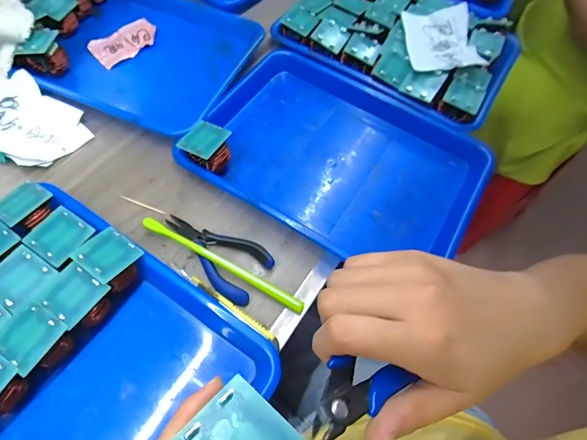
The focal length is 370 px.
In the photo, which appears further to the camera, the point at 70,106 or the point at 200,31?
the point at 200,31

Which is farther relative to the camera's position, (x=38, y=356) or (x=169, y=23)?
(x=169, y=23)

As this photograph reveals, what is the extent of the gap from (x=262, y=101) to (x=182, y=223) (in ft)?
0.73

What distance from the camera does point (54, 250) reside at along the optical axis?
32.7 centimetres

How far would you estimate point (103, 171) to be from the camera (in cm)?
42.9

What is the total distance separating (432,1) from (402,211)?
1.321 feet

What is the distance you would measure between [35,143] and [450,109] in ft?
1.77

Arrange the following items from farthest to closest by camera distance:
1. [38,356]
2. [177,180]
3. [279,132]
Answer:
[279,132] → [177,180] → [38,356]

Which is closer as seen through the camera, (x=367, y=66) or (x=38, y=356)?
(x=38, y=356)

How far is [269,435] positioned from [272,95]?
0.46 metres

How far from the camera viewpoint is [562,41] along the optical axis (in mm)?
965

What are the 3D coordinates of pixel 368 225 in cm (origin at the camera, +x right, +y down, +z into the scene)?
(8.5, 0.7, 43.1)

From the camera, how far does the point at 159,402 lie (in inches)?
12.42

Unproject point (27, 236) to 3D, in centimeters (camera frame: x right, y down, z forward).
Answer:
(-24.7, 1.6, 32.6)

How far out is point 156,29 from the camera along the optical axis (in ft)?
1.84

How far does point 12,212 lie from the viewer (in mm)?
335

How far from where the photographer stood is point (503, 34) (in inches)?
24.12

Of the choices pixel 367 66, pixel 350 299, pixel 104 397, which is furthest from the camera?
pixel 367 66

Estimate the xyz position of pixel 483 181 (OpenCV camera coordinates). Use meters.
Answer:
(0.223, -0.045, 0.451)

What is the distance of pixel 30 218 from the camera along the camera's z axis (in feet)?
1.13

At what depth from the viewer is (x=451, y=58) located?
0.53 metres

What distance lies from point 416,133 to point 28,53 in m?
0.52

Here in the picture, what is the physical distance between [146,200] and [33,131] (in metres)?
0.18
